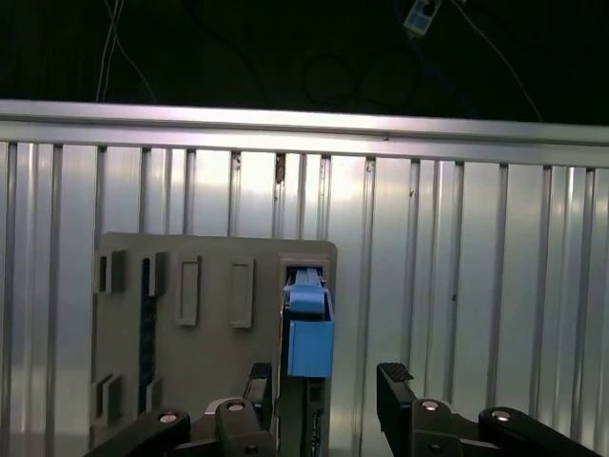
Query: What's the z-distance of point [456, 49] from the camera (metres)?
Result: That's 1.131 meters.
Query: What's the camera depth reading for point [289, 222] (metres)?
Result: That's 0.336 meters.
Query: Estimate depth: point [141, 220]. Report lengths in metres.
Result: That's 0.337 meters.
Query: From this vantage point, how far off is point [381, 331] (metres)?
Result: About 0.339 meters.
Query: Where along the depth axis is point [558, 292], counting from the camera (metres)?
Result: It's 0.338 meters away.
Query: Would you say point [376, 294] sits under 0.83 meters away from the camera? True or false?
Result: true
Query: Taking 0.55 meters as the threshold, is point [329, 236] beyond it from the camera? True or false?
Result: false
